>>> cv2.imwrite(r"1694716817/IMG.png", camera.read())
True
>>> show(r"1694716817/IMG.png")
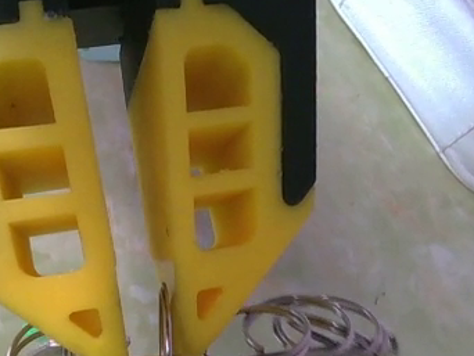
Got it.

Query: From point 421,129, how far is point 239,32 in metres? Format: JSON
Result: {"estimate_m": 0.393}
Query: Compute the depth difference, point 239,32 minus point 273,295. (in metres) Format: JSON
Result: {"estimate_m": -0.234}
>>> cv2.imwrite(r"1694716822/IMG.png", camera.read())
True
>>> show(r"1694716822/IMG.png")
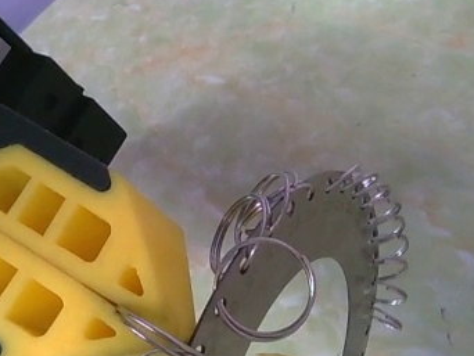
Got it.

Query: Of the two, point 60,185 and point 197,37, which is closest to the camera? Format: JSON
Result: {"estimate": "point 60,185"}
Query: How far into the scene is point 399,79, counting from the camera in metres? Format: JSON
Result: {"estimate_m": 0.365}
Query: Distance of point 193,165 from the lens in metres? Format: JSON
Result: {"estimate_m": 0.393}
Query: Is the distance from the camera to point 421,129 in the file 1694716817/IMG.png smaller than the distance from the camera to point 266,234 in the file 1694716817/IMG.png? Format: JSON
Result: {"estimate": false}
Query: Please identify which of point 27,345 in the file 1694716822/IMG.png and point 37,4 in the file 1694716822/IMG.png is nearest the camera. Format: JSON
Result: {"estimate": "point 27,345 in the file 1694716822/IMG.png"}
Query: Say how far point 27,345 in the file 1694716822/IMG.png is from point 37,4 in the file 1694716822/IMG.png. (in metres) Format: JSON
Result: {"estimate_m": 0.686}
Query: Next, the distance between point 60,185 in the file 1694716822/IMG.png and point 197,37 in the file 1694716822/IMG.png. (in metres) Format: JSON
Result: {"estimate_m": 0.373}
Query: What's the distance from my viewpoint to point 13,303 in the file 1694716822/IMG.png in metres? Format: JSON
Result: {"estimate_m": 0.111}
